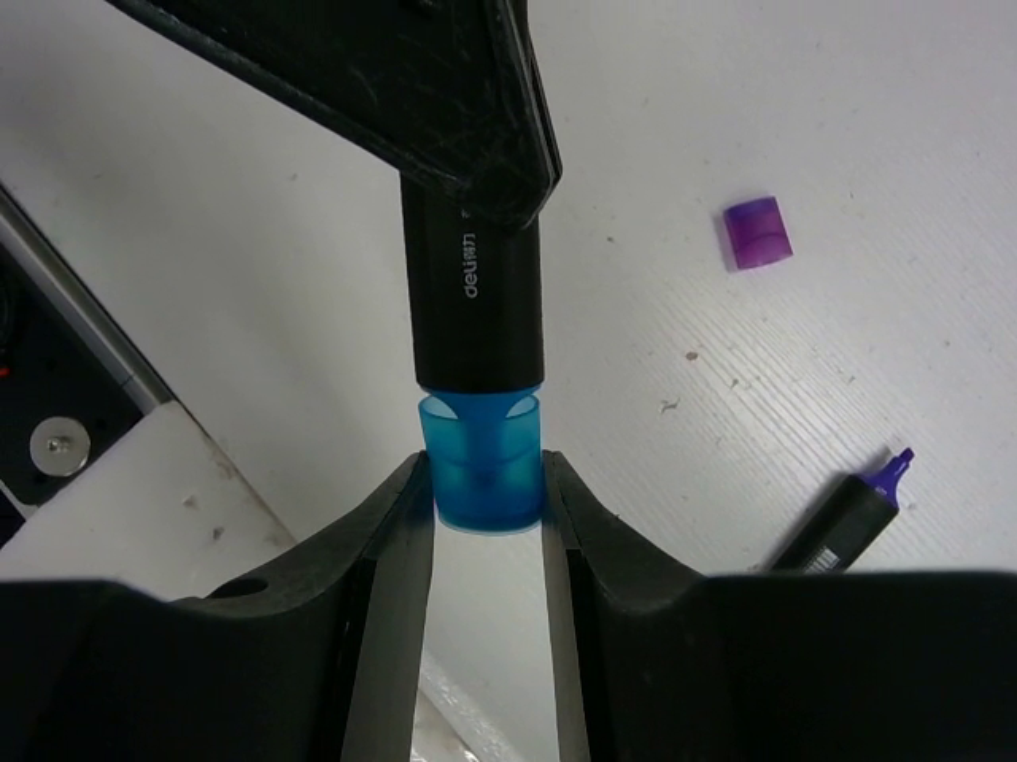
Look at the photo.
Please work out how wide the blue cap at [482, 437] is. Reply in plain English.
=> I'd estimate 0.024 metres.
What's the distance to the purple cap at [754, 223] from the camera position? Reply in plain English.
=> The purple cap at [754, 223] sits about 0.299 metres away.
Grasp planning: width of the purple cap at [754, 223]? Reply in plain English.
=> 0.026 metres or so.
Between the blue cap at [482, 437] and the purple cap at [754, 223], what's the distance? Reply in plain English.
=> approx 0.226 metres
